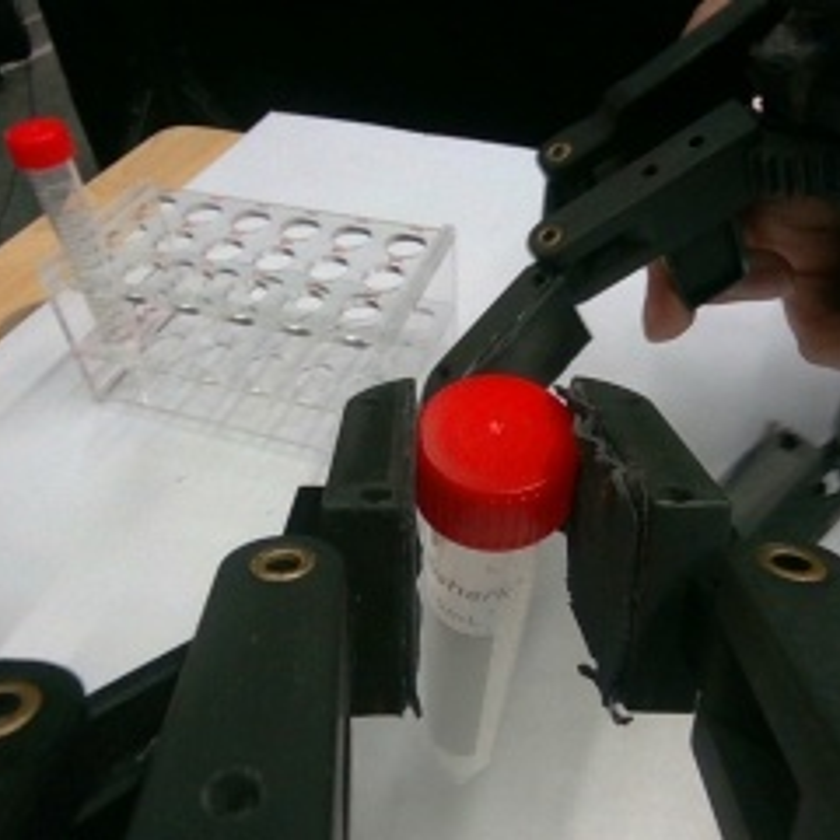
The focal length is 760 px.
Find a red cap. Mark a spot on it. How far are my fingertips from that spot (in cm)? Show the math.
Where the fingertips would meet: pixel (485, 471), depth ≈ 11.4 cm
Red cap: pixel (495, 446), depth ≈ 8.5 cm
Ahead = object depth − fingertip depth = 8.5 − 11.4 = -2.9 cm
Right of the fingertips ≈ -0.1 cm
Down from the fingertips ≈ -0.5 cm
Distance = √(ahead² + right² + down²) = √((-2.9)² + (-0.1)² + (-0.5)²) = 2.9 cm
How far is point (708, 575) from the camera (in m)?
0.07
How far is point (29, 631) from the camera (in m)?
0.27
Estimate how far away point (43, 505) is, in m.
0.31
